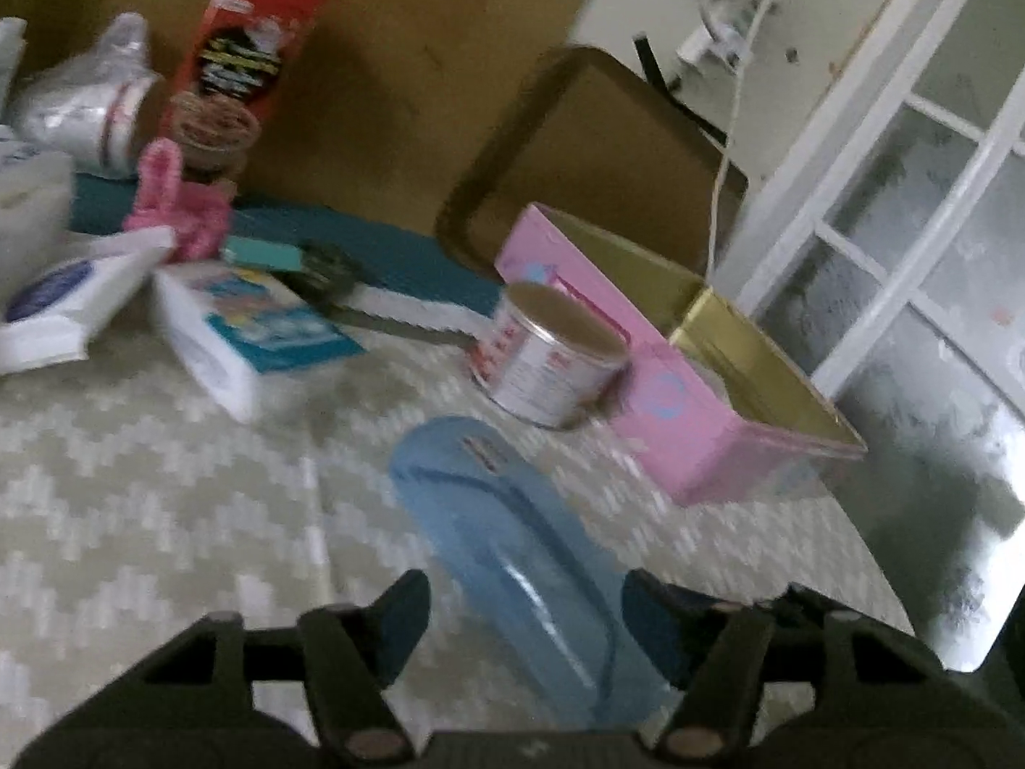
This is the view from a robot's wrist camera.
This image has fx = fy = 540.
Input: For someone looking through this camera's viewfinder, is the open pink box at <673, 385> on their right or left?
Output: right
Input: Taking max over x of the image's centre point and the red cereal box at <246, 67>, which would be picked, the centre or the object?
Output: the centre
